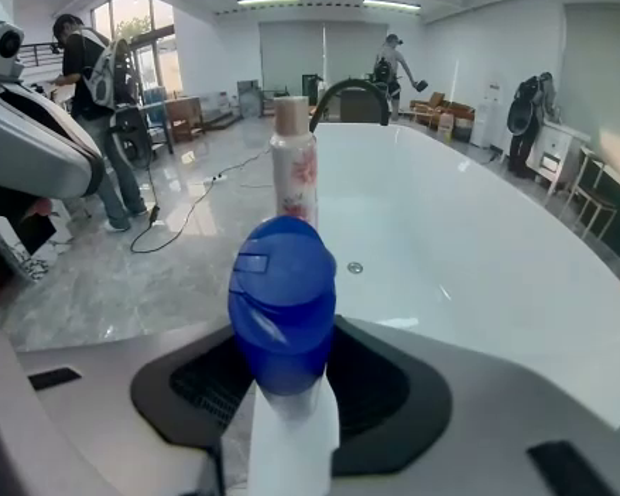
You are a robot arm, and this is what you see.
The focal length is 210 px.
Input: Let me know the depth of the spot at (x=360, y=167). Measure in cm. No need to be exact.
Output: It's about 126 centimeters away.
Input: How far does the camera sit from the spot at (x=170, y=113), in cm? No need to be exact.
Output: I'd estimate 288 centimeters.
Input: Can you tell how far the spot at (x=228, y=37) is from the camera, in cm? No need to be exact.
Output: Looks like 369 centimeters.
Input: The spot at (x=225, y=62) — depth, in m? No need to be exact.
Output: Close to 4.14 meters.
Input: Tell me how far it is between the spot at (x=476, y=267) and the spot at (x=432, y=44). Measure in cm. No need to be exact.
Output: They're about 636 centimeters apart.
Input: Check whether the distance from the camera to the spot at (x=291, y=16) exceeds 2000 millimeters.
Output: Yes.
